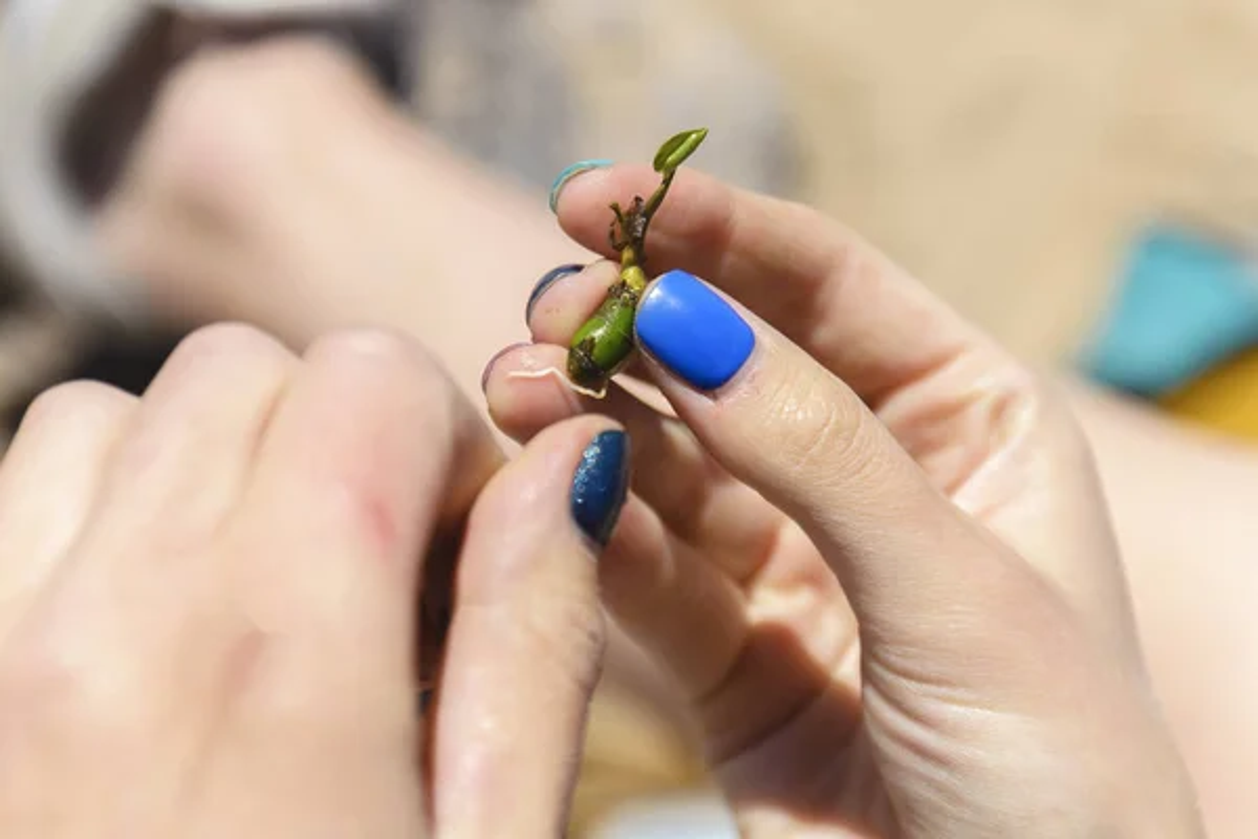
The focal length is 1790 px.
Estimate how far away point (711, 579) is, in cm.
28.1
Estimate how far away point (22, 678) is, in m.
0.201
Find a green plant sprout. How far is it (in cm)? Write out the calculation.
Pixel: (627, 288)
Edges: (579, 393), (686, 131)
Apparent size = √((686 − 579)² + (393 − 131)²) = 283 px
Actual size ≈ 3.8 cm
Distance from the camera = focal length × actual size ÷ apparent size = 1790 × 3.8 ÷ 283 = 24.0 cm
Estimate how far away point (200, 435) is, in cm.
22.1
